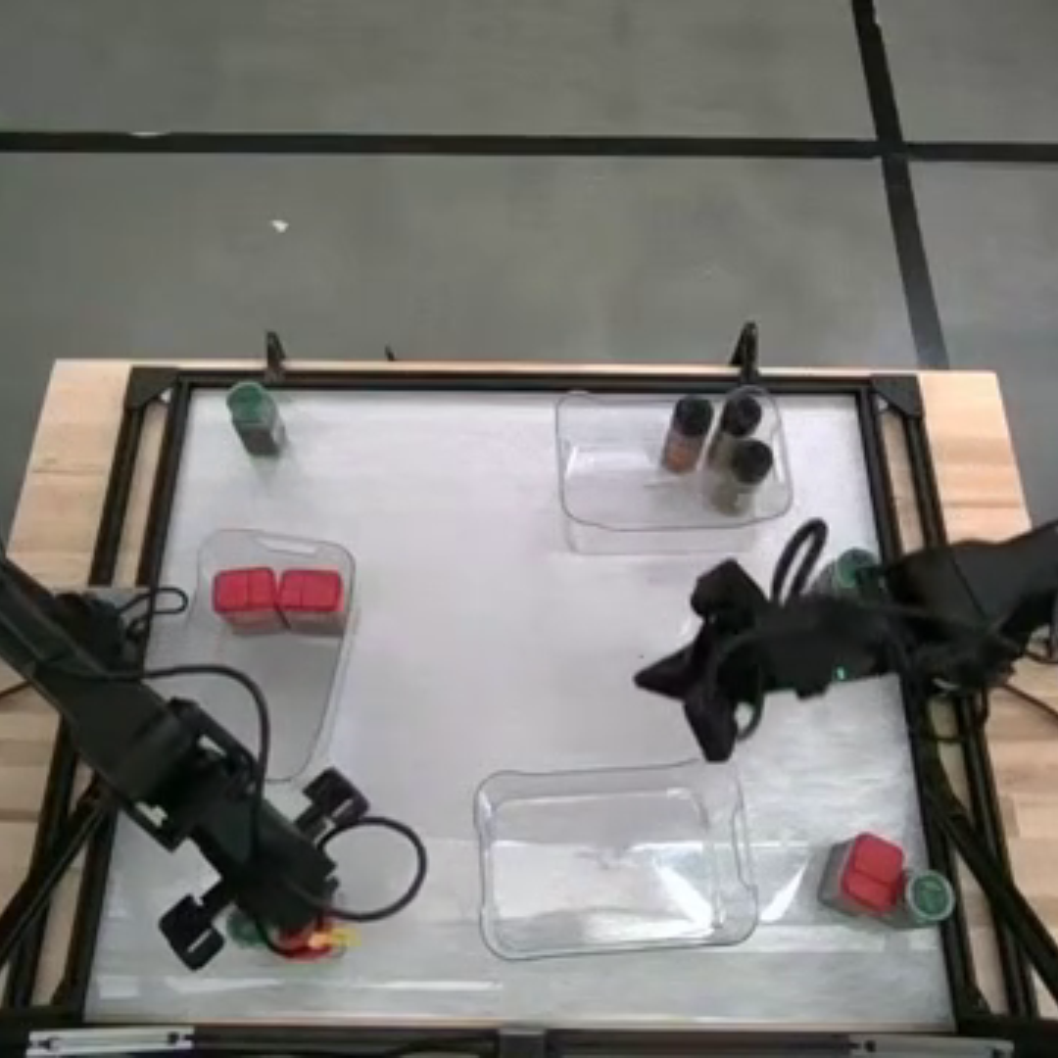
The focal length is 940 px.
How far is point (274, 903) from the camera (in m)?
0.631
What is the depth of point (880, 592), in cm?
65.9
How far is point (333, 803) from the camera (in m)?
0.761
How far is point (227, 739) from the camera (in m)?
0.651
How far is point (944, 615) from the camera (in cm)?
64.6
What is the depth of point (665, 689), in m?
0.779
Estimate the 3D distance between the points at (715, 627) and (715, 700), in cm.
5.4
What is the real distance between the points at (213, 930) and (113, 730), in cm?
19.6
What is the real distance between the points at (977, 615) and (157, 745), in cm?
56.1
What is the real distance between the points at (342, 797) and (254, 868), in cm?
15.7
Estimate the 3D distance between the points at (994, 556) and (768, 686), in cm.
18.5
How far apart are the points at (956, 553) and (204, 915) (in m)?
0.618
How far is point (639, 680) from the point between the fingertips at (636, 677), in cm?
0.7
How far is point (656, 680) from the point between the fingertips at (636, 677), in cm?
2.5
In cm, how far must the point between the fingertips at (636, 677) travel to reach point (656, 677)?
2.7
